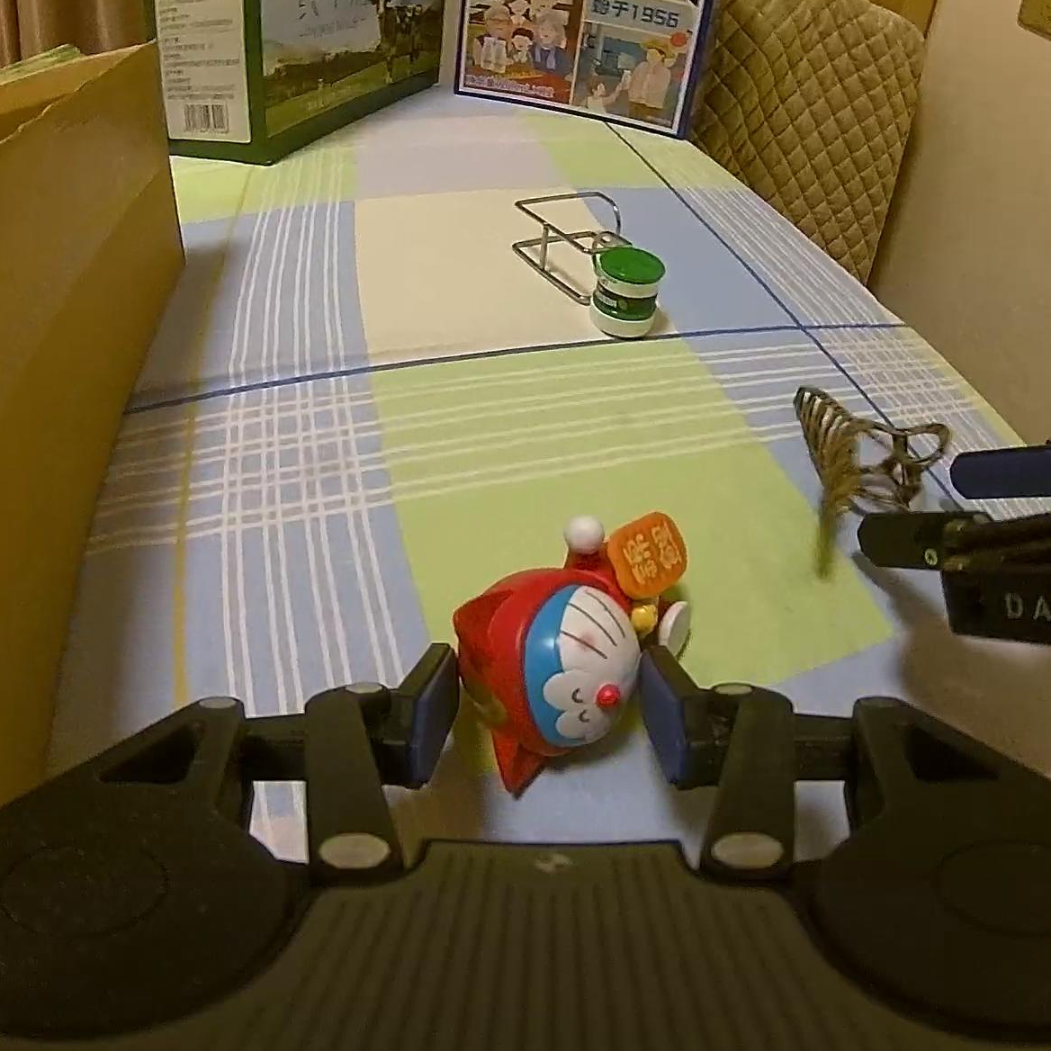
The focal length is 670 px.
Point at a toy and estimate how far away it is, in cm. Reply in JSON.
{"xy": [547, 640], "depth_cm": 13.7}
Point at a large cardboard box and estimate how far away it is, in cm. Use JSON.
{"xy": [17, 250], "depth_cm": 13.5}
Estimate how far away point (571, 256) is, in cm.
35.2
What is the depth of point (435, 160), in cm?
43.0
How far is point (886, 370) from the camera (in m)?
0.319
